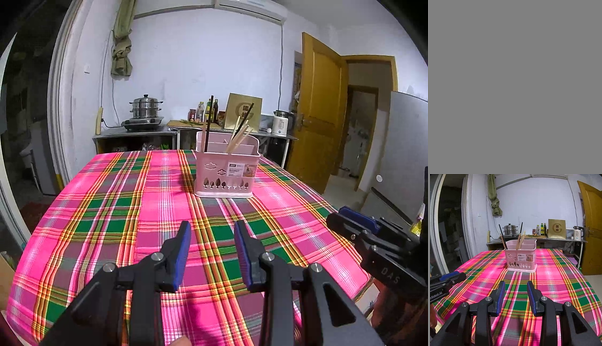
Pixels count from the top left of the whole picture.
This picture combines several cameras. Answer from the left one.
Depth of the pink utensil basket at (227, 170) from the viewer? -> 368 mm.
Need the closer of the point at (101, 192) and the point at (291, 76) to the camera. -> The point at (101, 192).
Estimate how far from the lens the point at (220, 154) is. -> 346 mm.
Could you tell me how far apart the point at (101, 192) and the pink utensil basket at (227, 170) really are? -> 324 mm.
Would the point at (235, 146) be farther from the viewpoint than the point at (326, 108)? Answer yes or no. -> No.
Is the point at (306, 114) or the point at (238, 296) the nearer one? -> The point at (238, 296).
